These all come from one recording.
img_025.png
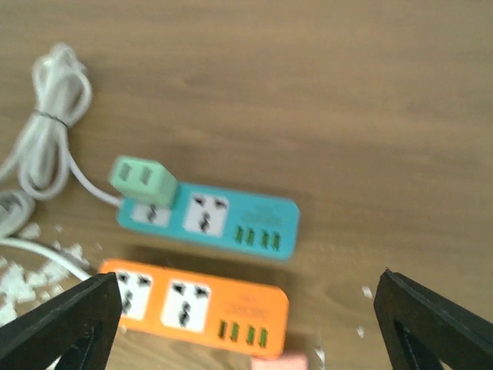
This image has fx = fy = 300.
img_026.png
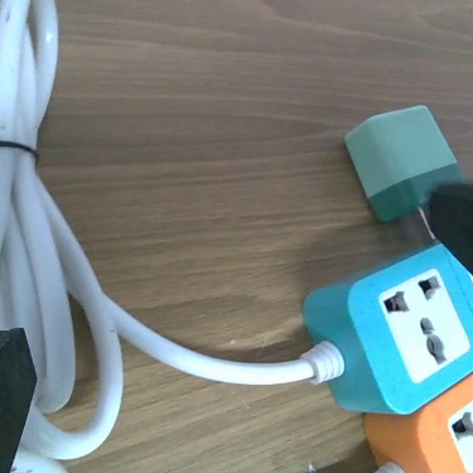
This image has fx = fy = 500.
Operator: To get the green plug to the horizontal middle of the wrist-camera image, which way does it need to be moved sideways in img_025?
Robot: right
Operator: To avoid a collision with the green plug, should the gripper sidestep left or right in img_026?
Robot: left
